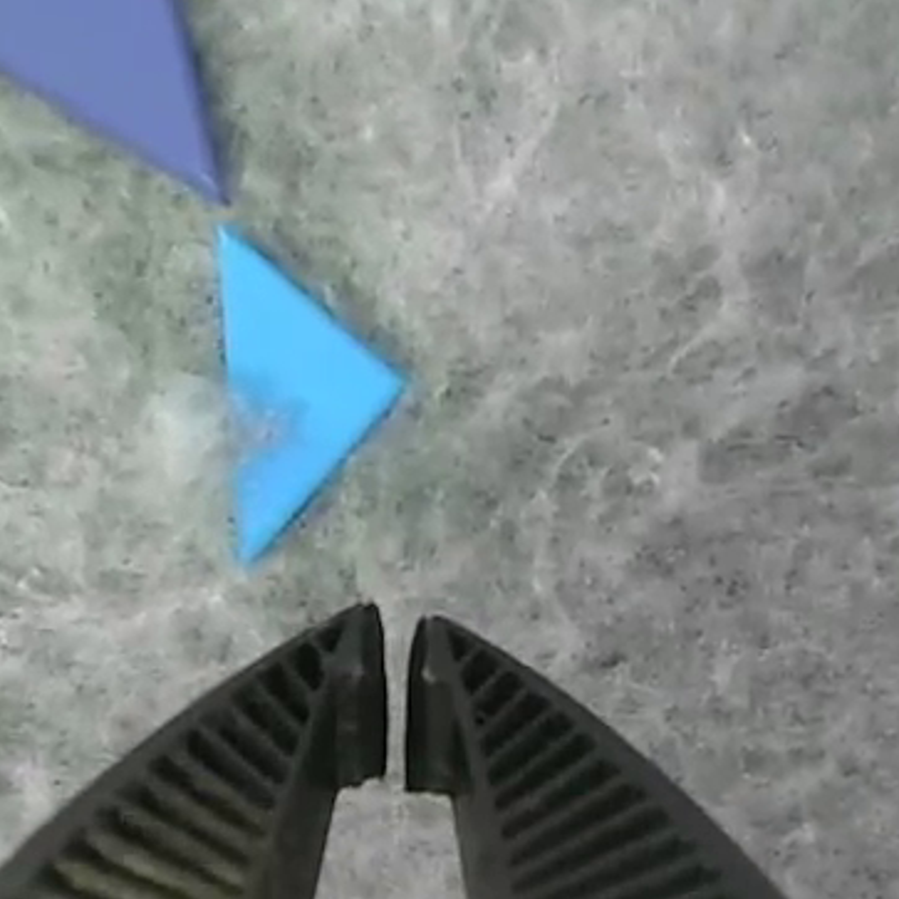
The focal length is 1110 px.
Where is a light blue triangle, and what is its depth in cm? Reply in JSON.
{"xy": [290, 395], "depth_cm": 15.7}
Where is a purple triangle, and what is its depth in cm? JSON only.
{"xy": [58, 1], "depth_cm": 15.4}
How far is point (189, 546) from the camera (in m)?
0.16
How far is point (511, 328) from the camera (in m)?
0.16
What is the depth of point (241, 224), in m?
0.16
